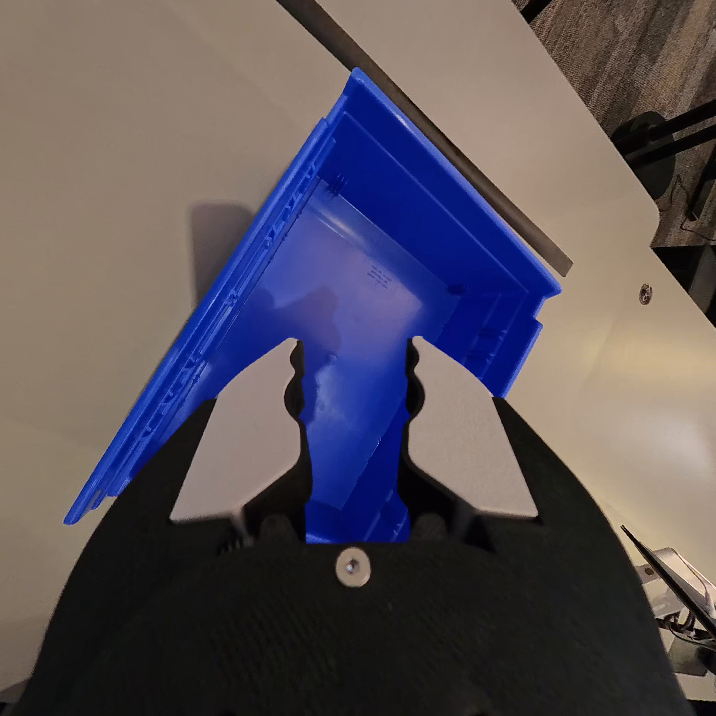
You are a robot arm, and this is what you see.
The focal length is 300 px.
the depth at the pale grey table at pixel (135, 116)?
about 21.3 centimetres

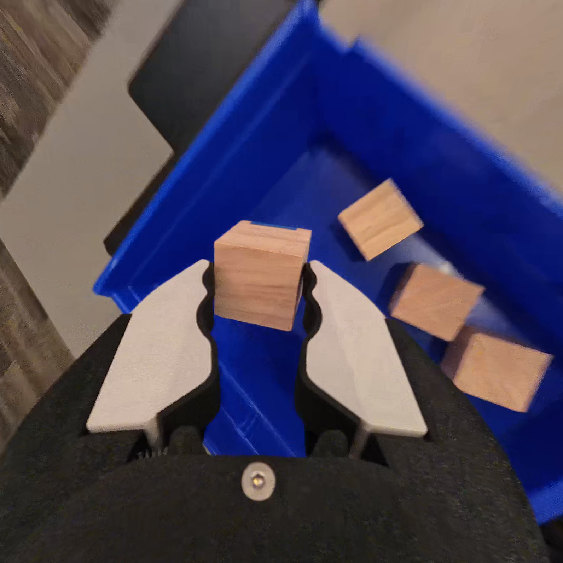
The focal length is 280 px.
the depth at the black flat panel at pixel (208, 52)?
about 26.3 centimetres

